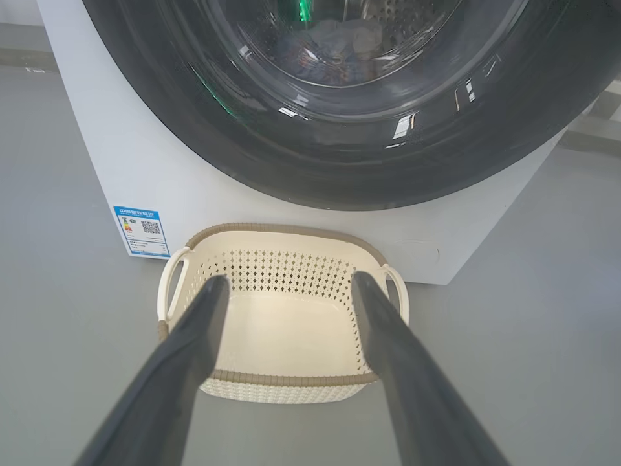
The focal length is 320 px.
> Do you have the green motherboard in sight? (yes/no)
No
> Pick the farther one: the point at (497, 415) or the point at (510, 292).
point at (510, 292)
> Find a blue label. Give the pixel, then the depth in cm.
(142, 230), 48.3 cm
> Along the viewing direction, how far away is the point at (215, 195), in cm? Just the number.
43.2
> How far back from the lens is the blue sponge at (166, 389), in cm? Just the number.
No blue sponge visible
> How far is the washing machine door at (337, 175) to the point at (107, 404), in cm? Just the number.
40.4
